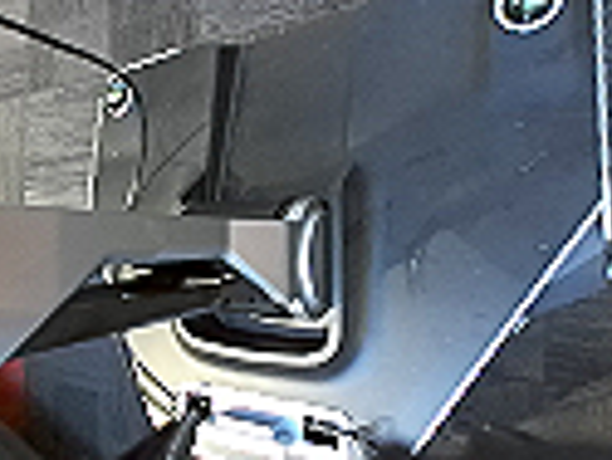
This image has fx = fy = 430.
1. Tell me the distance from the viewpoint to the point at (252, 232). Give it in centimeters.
34.8cm
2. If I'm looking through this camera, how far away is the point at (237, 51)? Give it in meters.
0.613m
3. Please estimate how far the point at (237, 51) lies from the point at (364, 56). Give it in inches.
8.3in
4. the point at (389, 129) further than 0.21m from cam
yes
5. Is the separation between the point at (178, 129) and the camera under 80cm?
yes
